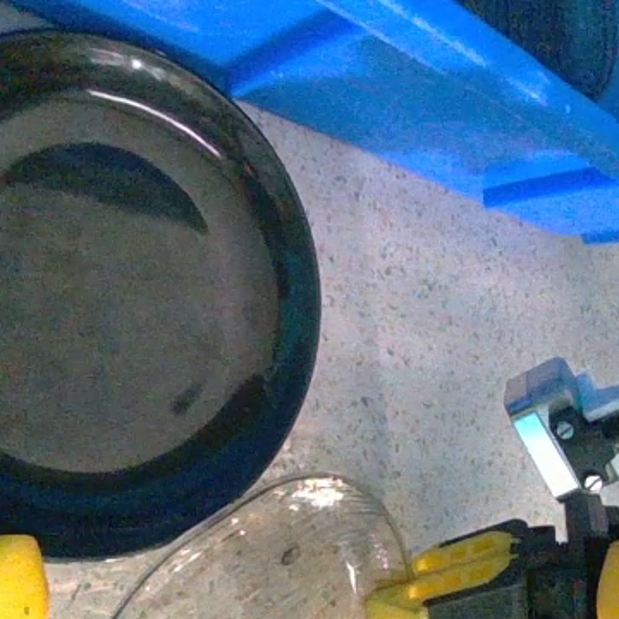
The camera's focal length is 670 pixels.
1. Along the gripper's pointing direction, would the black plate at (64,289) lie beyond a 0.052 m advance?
yes
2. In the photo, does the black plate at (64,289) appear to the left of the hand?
yes
